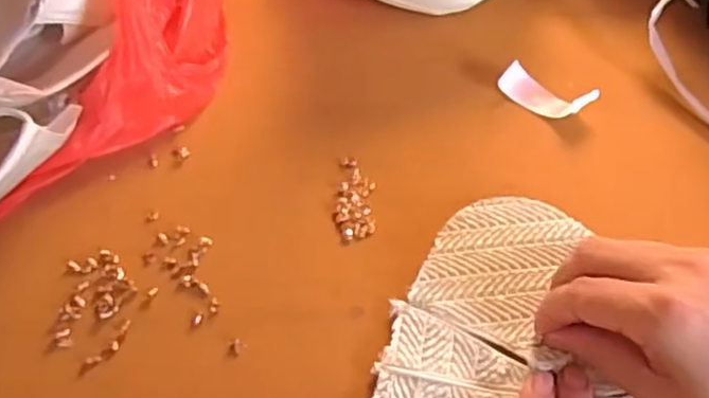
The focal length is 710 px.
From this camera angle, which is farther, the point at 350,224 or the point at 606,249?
the point at 350,224

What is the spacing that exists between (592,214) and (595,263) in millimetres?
91

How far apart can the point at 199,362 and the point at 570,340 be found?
17.8 cm

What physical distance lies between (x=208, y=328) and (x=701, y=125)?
30.1 centimetres

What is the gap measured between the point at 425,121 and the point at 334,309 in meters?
0.13

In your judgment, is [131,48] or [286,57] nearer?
[131,48]

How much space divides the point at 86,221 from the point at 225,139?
0.296 feet

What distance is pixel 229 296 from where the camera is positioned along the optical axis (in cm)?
36.5

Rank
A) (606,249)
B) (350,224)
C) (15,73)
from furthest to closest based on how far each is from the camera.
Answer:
(15,73), (350,224), (606,249)

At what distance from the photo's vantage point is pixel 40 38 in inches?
17.31

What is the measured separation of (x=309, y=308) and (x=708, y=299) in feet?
0.60

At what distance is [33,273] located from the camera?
1.222 ft

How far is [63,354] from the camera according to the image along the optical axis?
0.35 metres

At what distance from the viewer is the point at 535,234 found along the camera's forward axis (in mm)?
375

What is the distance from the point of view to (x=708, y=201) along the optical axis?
0.39 m

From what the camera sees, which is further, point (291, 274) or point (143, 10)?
point (143, 10)

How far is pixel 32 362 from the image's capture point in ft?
1.14

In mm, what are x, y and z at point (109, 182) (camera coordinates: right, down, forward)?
(-138, -9, 403)

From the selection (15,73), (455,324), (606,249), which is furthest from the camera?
(15,73)

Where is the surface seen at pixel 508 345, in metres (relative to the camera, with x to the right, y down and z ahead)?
(0.075, 0.072, 0.343)

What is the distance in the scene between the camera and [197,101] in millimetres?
431

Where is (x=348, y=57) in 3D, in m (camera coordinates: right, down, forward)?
(-0.004, -0.089, 0.446)

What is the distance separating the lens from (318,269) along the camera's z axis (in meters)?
0.37
